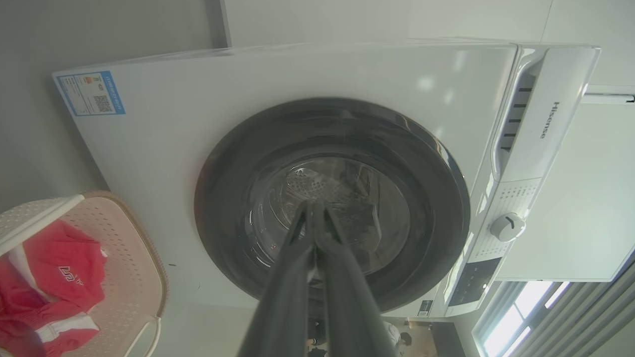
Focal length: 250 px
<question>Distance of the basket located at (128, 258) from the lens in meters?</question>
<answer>Close to 0.465 metres.</answer>
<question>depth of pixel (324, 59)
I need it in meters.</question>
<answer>Its depth is about 0.329 metres.</answer>
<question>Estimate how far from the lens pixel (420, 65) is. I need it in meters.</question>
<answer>It's roughly 0.320 metres from the lens.</answer>
